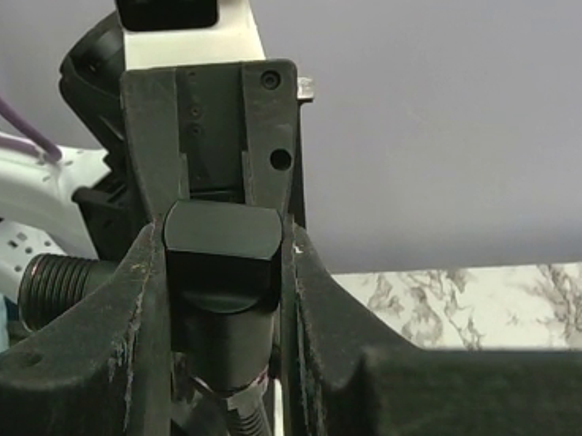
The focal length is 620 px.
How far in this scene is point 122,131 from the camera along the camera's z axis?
32.8 centimetres

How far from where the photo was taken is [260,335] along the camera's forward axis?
0.137 meters

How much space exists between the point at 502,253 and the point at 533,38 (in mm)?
303

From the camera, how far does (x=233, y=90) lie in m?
0.244

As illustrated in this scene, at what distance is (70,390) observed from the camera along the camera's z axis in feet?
0.187

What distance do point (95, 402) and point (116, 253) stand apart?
1.068 ft

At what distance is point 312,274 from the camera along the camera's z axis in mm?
112

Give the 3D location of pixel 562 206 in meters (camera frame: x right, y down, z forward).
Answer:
(0.337, -0.016, 0.790)

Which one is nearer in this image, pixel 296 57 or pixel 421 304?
pixel 296 57

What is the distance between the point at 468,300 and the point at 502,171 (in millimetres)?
160

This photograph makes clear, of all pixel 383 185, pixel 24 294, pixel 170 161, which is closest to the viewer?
pixel 24 294

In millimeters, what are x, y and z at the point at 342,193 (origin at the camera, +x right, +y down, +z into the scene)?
(63, -31, 770)

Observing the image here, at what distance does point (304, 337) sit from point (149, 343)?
25mm

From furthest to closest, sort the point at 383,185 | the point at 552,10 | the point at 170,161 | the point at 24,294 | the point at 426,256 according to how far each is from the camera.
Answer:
the point at 426,256 → the point at 383,185 → the point at 552,10 → the point at 170,161 → the point at 24,294

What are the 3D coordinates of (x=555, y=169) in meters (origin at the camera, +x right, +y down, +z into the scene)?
(0.316, -0.059, 0.754)

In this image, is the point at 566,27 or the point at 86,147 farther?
the point at 86,147

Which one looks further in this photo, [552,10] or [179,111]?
[552,10]

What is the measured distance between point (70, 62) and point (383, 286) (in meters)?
0.560

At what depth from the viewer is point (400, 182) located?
761 millimetres

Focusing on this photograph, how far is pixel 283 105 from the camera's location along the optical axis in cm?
23.3

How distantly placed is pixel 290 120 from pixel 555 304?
625mm

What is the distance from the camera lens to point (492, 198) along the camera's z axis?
30.72 inches

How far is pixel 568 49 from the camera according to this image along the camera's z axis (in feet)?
2.149
